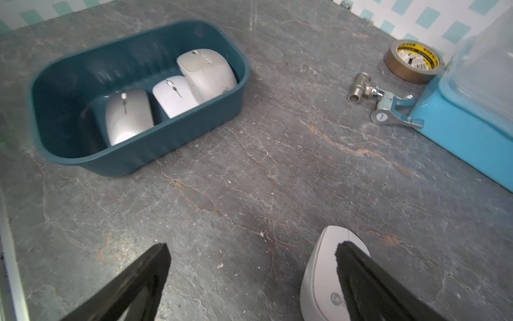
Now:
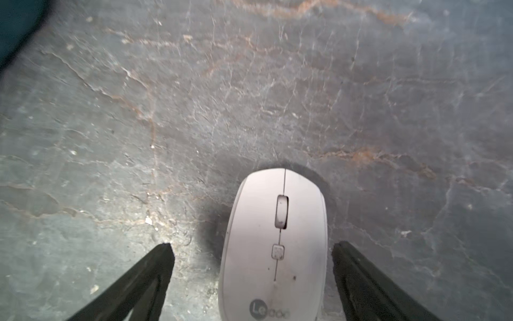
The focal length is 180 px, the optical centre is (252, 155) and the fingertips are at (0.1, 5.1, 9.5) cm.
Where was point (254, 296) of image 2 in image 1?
[333, 290]
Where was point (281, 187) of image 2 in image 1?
[347, 237]
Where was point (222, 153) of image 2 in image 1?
[309, 210]
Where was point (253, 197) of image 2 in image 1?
[332, 239]
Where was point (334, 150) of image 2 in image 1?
[373, 230]
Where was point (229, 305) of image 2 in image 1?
[317, 292]
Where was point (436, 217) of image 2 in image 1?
[437, 295]
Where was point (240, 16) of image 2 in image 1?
[327, 145]
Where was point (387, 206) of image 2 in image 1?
[405, 276]
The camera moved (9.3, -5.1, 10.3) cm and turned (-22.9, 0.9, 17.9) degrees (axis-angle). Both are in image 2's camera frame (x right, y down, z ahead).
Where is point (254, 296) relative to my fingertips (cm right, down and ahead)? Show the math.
Match in image 1: (333, 290)
Lens distortion: small
Corrected for the turn = (333, 290) rotated by (22.9, -0.9, -17.9) degrees = (339, 176)
Parallax in y = 176 - 296 = -120 px
Pixels from centre = 176 - 155 = 21 px
Depth = (focal length × move down - pixels from centre × move ahead) / parallax = (180 × (-5.1) - 21 × 10.3) / (-120) = (-918 - 216.3) / (-120) = -1134.3 / (-120) = 9.5 cm
Right of the camera ≈ 0.1 cm
Down from the camera ≈ 7.0 cm
From the fingertips = (right, down, depth) - fingertips = (0.1, 7.0, 9.5) - (0.1, 5.1, 9.5) = (0.0, 1.9, 0.0) cm
Is that point where the fingertips would close? maybe
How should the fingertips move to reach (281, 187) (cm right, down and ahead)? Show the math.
Match in image 1: (347, 237)
Lens distortion: small
Corrected for the turn = (347, 237) rotated by (22.9, -0.9, -17.9) degrees = (346, 131)
Parallax in x = 346 - 281 = 65 px
Pixels from centre = 346 - 252 = 94 px
Depth = (focal length × move right - pixels from centre × move ahead) / parallax = (180 × 9.3 - 94 × 10.3) / 65 = (1674 - 968.2) / 65 = 705.8 / 65 = 10.9 cm
Right of the camera = (x - centre x) × depth / focal length = (281 - 252) × 10.9 / 180 = 1.8 cm
Down from the camera = (y - centre y) × depth / focal length = (187 - 155) × 10.9 / 180 = 1.9 cm
From the fingertips = (right, down, depth) - fingertips = (1.8, 1.9, 10.9) - (0.1, 5.1, 9.5) = (1.7, -3.2, 1.4) cm
Is that point where the fingertips would close? no
